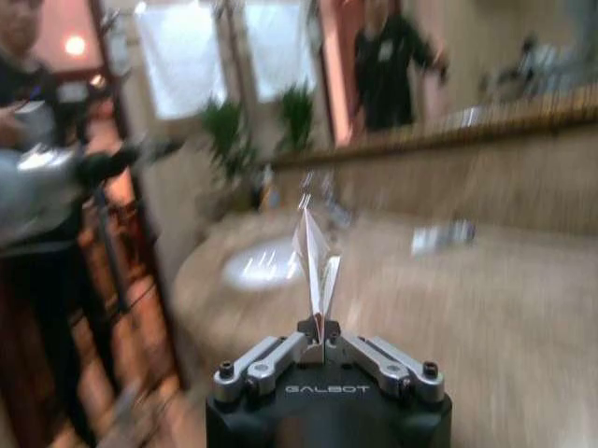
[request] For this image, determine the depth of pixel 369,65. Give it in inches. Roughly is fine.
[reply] Somewhere near 66 in.
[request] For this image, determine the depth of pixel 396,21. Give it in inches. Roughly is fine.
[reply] Somewhere near 62 in.
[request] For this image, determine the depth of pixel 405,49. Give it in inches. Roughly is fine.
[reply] Somewhere near 63 in.
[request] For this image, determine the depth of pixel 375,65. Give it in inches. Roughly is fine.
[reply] Somewhere near 65 in.
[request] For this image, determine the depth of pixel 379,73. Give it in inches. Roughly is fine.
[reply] Somewhere near 65 in.
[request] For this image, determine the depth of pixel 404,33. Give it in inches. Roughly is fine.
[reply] Somewhere near 62 in.
